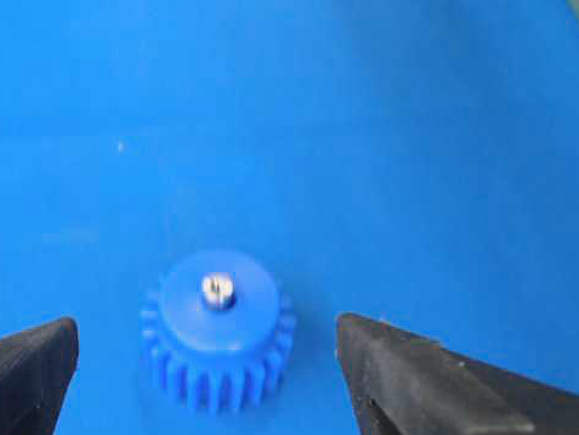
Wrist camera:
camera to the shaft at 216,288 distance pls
About 30.9 centimetres from the camera.
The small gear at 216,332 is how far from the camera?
That's 30.5 centimetres.
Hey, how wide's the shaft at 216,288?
Around 1.3 centimetres across.
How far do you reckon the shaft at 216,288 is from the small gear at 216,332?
roughly 1.8 centimetres
